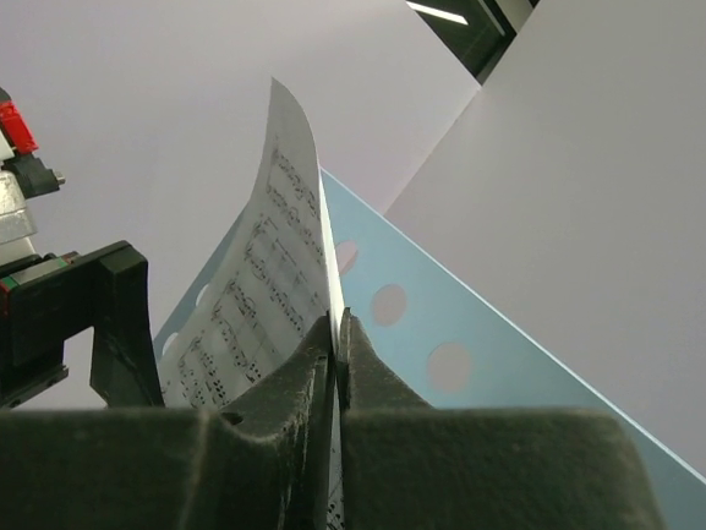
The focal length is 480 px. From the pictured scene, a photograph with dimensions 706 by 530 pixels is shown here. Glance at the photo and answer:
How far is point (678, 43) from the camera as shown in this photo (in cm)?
63.1

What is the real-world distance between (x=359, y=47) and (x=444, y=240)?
13.26 inches

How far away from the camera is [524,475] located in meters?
0.031

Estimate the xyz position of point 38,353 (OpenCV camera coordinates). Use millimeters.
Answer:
(-151, 42, 230)

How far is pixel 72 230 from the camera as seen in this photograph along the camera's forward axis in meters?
0.677

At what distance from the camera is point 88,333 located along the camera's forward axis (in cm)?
75.9

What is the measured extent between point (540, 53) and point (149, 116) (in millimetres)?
637

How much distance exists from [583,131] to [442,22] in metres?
3.176

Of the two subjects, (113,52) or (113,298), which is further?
(113,52)

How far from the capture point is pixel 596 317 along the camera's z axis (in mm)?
570

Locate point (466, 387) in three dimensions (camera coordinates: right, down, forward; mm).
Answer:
(42, 45, 178)

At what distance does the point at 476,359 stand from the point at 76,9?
0.642 metres

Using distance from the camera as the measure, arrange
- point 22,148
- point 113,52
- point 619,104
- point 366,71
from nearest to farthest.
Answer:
point 22,148, point 113,52, point 619,104, point 366,71

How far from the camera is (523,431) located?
1.27 inches

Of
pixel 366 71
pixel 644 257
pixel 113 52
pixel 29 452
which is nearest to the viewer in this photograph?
pixel 29 452

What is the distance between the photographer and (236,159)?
74.1 cm

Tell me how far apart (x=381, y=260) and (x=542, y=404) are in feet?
0.325

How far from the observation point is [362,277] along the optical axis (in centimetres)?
23.1

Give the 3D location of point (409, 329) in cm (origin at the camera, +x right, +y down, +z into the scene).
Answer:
(2.4, 2.7, 20.4)

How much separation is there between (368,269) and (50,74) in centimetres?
56.9

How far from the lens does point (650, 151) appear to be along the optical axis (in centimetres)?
60.4

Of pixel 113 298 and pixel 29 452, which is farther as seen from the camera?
pixel 113 298

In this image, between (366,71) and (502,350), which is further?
(366,71)
